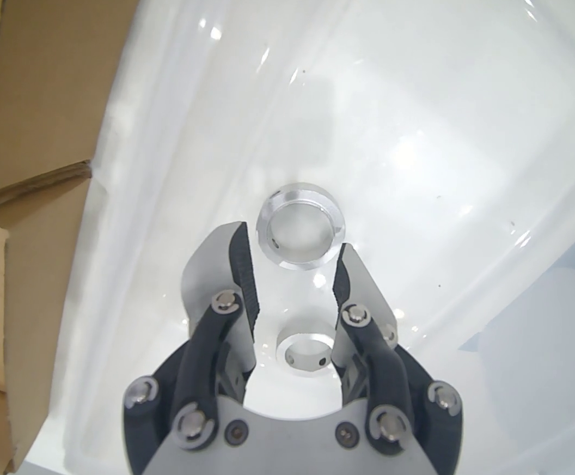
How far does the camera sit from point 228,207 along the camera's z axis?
0.498ft

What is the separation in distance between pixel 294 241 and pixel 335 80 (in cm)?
8.6

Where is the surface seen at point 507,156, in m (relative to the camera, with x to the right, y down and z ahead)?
(0.118, -0.044, 0.135)

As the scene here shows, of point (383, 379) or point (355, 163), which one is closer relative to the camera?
point (383, 379)

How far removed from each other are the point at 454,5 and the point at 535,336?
247 millimetres

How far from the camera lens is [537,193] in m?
0.143

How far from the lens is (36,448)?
0.304 metres

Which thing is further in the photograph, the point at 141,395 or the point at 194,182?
the point at 194,182

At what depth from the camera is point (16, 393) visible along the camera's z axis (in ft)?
0.521

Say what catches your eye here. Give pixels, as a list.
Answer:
- larger ring (301, 226)
- smaller ring (307, 352)
- clear plastic tray (497, 188)

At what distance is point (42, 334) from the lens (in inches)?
6.61

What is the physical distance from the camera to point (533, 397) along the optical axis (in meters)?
0.212

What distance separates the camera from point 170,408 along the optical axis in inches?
2.64

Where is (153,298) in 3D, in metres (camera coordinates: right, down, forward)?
(-0.096, 0.044, 0.183)

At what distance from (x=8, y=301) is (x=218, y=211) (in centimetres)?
11.0

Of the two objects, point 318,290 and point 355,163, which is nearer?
point 355,163

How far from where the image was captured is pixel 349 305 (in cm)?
9.1

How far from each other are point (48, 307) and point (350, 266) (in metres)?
0.192
